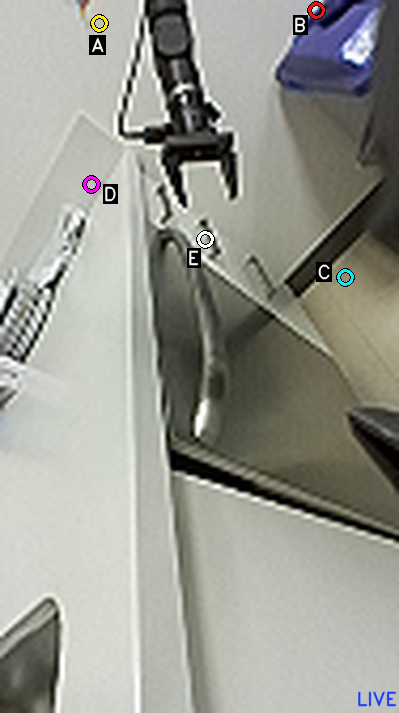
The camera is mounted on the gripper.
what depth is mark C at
56.6 inches or so.
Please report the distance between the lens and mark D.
48.1 inches from the camera.
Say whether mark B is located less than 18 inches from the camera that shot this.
no
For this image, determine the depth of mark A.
Around 39.5 inches.
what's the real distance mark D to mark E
Straight line: 16.7 inches.
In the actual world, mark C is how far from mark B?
Estimated: 31.0 inches.
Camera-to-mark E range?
Close to 44.6 inches.
